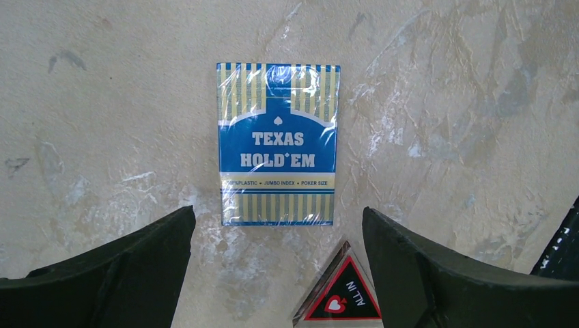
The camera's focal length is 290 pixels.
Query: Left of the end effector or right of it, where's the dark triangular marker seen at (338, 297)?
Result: Looks like right.
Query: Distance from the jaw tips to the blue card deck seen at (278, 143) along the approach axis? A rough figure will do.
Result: Looks like 3 centimetres.
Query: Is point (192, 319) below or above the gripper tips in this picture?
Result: In the picture, point (192, 319) is below the gripper tips.
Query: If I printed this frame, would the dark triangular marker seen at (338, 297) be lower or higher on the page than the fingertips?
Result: The dark triangular marker seen at (338, 297) is lower in the frame.
